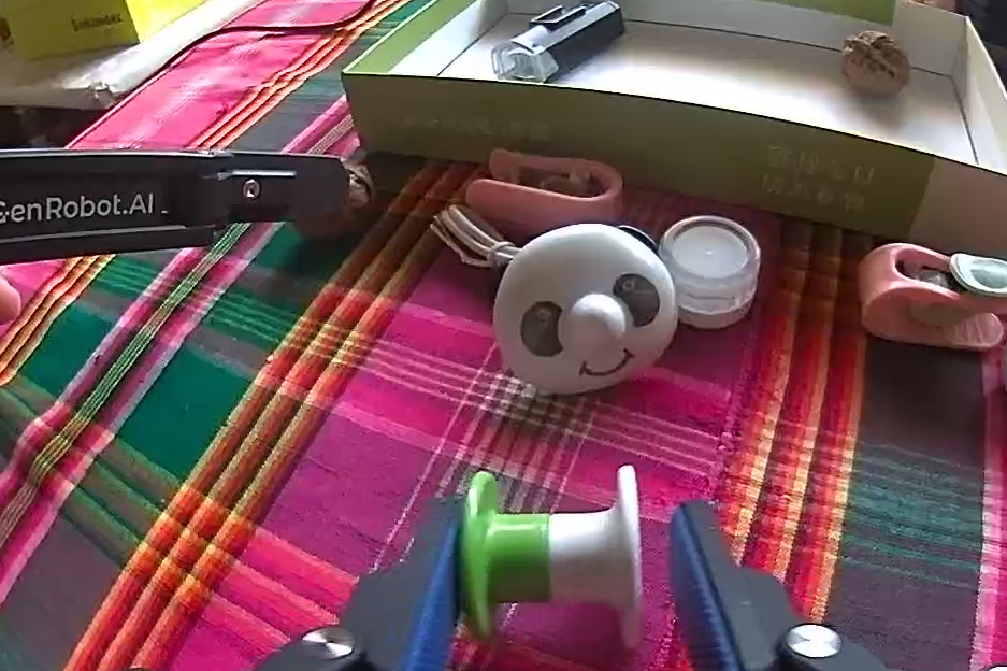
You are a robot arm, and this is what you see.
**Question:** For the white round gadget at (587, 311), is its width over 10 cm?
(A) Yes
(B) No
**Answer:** B

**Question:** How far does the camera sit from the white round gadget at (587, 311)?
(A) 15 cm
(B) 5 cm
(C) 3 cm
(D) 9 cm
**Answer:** A

